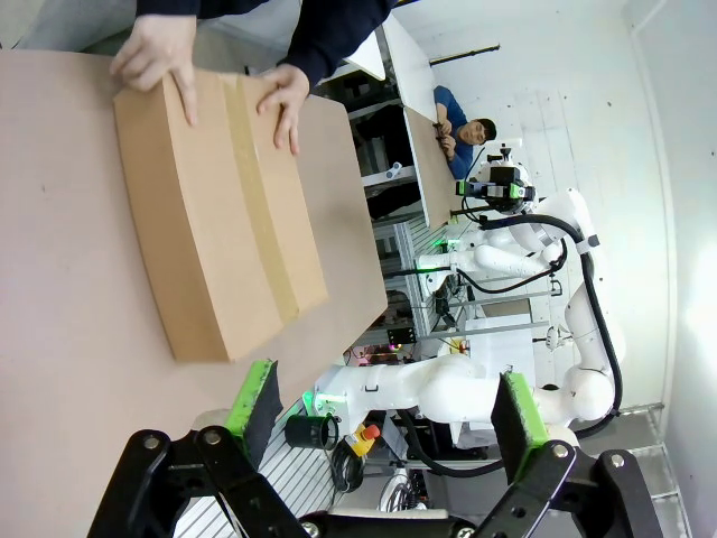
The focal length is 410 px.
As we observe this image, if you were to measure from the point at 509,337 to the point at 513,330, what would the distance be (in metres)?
0.052

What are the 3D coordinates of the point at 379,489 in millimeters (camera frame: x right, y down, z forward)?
(61, 653, 1124)

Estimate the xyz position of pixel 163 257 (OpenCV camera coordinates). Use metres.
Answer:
(-0.233, -0.021, 0.446)

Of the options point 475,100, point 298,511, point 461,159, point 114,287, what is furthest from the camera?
point 475,100

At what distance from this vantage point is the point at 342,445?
1074 mm

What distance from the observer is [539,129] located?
2798 mm

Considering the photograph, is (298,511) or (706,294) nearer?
(298,511)

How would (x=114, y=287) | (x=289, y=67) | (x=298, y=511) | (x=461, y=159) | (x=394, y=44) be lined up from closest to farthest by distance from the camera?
(x=114, y=287), (x=289, y=67), (x=298, y=511), (x=394, y=44), (x=461, y=159)

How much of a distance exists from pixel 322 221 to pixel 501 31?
2.768 meters

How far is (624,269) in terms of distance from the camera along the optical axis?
2807mm

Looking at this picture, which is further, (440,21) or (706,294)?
(440,21)

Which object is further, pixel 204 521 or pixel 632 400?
pixel 632 400

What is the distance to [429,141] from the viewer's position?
2.039 meters

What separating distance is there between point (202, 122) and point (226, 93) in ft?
0.226

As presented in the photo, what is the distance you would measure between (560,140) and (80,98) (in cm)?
314.9

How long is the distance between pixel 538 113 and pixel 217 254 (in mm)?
3028

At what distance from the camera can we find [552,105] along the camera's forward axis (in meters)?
2.703

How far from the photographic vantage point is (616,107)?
2519mm

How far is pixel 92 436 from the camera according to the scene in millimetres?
354

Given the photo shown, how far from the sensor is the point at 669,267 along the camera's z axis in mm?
2638

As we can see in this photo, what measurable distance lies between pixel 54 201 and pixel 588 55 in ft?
11.160

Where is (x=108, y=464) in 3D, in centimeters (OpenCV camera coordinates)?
(-28.3, 21.4, 36.2)

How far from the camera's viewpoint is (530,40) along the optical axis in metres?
2.594
